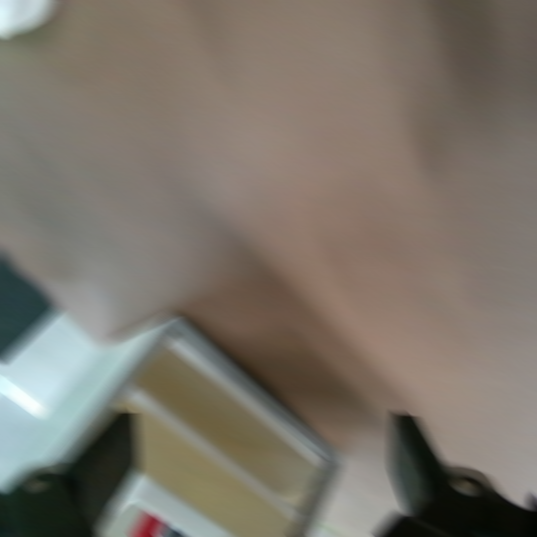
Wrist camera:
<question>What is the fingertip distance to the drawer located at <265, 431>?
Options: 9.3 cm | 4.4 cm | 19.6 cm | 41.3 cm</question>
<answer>41.3 cm</answer>
